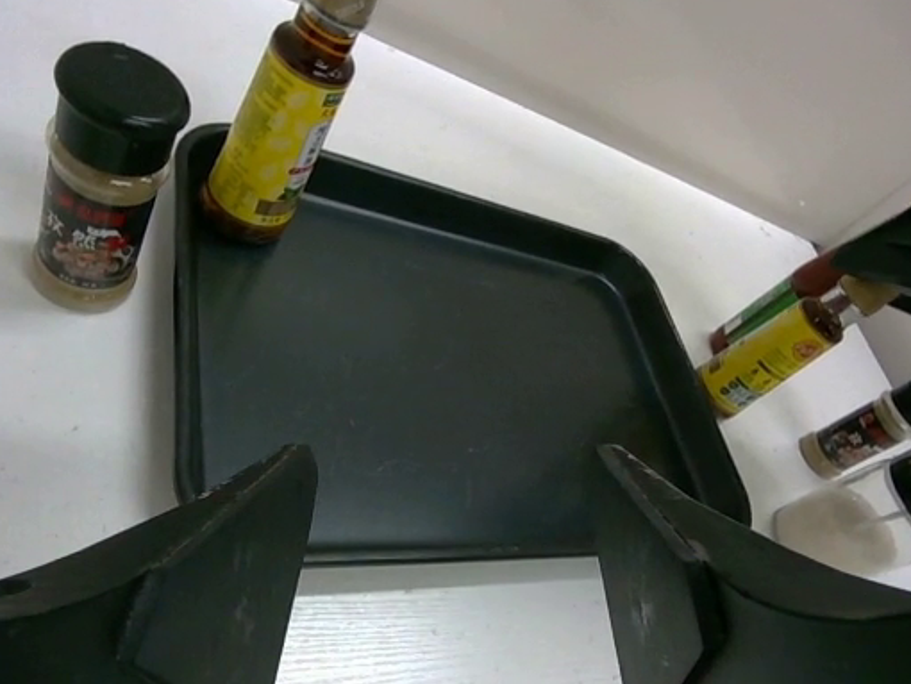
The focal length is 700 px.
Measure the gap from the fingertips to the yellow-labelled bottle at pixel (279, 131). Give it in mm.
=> 217
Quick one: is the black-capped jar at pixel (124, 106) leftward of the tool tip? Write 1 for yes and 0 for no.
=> 1
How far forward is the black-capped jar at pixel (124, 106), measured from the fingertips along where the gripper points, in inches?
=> 5.0
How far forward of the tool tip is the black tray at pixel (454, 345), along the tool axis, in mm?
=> 191
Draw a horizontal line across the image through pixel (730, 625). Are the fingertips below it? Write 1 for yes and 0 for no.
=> 0
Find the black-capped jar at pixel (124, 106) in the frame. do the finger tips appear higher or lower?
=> lower
